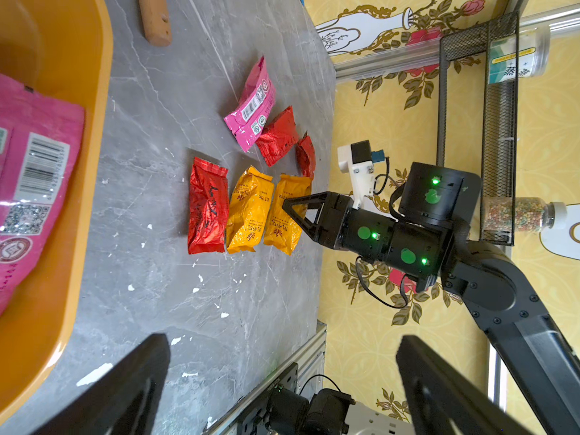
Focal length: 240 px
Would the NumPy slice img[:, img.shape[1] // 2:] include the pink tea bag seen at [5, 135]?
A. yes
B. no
B
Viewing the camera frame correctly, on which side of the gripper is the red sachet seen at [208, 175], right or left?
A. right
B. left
B
